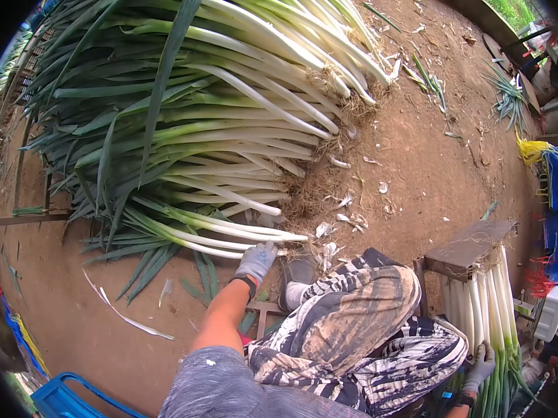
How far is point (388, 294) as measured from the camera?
0.948ft

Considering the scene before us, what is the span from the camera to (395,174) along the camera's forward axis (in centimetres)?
64.5

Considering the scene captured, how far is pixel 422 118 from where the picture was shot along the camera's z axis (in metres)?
0.648

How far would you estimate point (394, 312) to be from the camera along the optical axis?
0.903ft

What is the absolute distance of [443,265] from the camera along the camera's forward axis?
1.248ft

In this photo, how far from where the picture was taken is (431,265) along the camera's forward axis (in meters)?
0.430

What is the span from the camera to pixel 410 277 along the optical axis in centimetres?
29.9

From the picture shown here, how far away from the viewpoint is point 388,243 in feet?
2.114

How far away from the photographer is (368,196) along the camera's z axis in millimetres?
649
